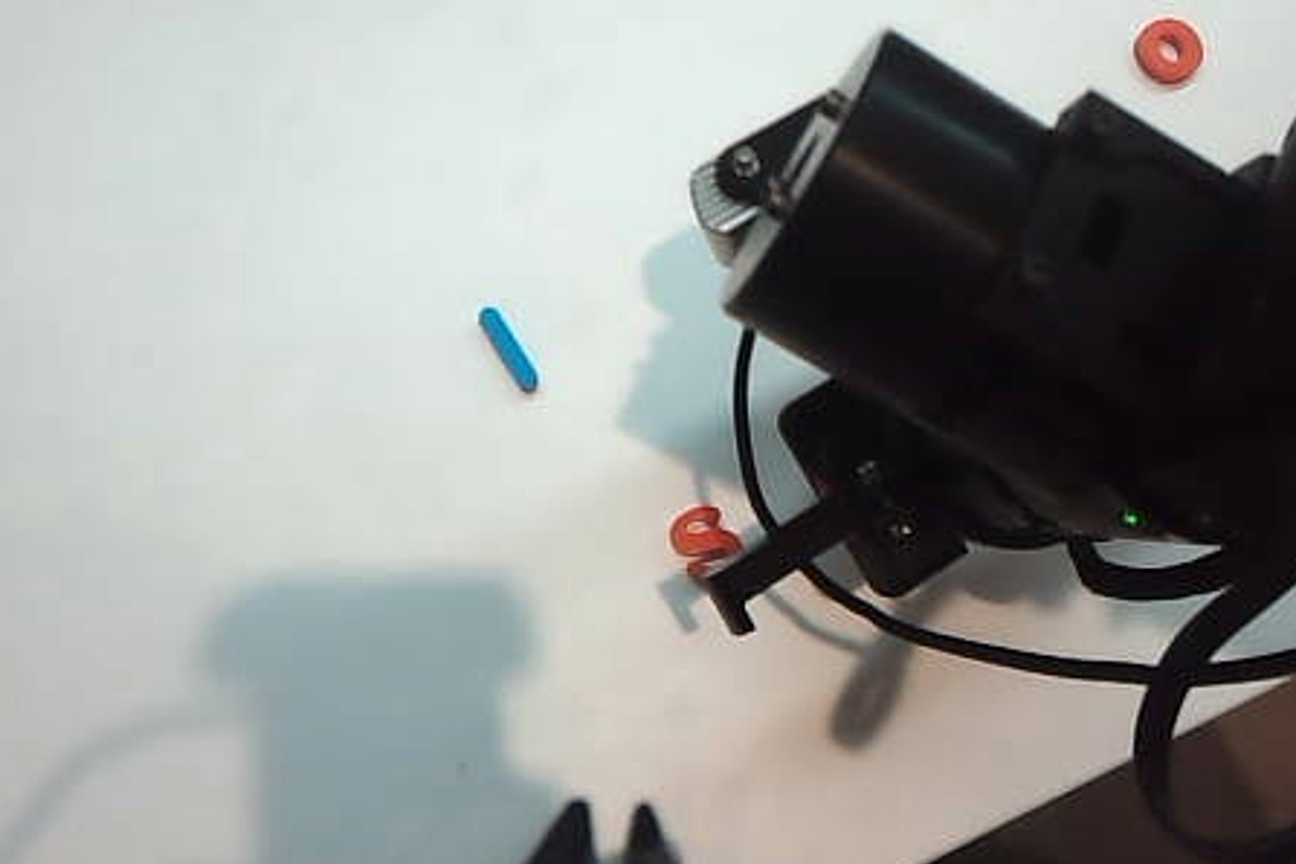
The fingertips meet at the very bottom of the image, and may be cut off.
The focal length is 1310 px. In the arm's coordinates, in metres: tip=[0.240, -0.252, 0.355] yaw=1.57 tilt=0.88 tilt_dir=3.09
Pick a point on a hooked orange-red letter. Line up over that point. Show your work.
Hooked orange-red letter: at (708, 534)
Going straight down, the gripper lands at: (627, 845)
Offset right in the image ≈ 0.022 m
Offset up in the image ≈ 0.094 m
Image right, in the arm's axes = (cos(yaw), sin(yaw)) = (cos(1.57), sin(1.57)) = (0.001, 1.000)
Image up, in the arm's axes = (-sin(yaw), cos(yaw)) = (-1.000, 0.001)
Move = offset right × image right + offset up × image up = 0.022 × (0.001, 1.000) + 0.094 × (-1.000, 0.001) = (-0.094, 0.022) m
Goal = tip + move = (0.240, -0.252) + (-0.094, 0.022) = (0.146, -0.230) m
Distance to move = √((-0.094)² + 0.022²) = 0.097 m
Lined up already (within 0.02 m)? 0.097 ≥ 0.02, so no
